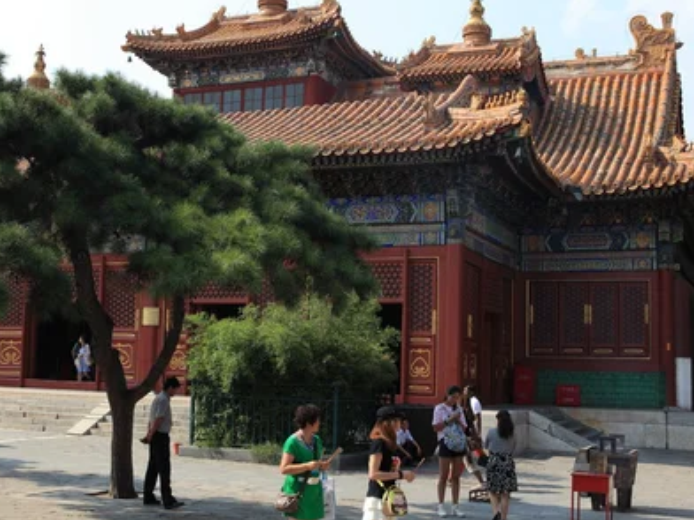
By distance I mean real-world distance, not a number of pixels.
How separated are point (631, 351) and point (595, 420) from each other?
172cm

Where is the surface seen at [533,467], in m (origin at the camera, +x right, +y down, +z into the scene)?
(2.99, 3.34, 15.96)

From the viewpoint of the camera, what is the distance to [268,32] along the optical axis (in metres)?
26.5

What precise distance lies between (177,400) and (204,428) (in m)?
3.83

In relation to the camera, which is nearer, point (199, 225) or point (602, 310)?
point (199, 225)

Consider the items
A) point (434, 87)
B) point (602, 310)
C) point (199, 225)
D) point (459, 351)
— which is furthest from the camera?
point (434, 87)

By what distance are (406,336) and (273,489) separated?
6783mm

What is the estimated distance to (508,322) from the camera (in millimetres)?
21655

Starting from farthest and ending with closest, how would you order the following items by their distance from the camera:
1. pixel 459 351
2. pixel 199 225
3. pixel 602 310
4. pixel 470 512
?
1. pixel 602 310
2. pixel 459 351
3. pixel 470 512
4. pixel 199 225

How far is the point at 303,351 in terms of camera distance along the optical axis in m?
15.5

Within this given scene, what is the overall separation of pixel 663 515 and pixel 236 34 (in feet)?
65.0

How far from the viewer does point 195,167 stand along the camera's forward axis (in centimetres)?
1036

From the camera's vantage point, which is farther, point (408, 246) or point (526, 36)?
point (526, 36)

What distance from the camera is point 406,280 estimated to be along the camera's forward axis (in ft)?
61.3

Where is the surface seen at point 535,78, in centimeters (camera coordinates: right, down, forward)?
(463, -447, 2452)

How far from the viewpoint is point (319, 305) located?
16.2 m

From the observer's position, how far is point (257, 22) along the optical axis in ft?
91.5

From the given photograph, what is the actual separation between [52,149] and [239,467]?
6.83 meters

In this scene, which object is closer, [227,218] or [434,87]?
[227,218]

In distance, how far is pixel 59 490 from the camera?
449 inches

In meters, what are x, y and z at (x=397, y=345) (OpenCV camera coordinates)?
(0.97, 1.66, 19.06)

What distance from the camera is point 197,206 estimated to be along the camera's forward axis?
9583 mm

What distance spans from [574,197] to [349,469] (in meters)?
8.46
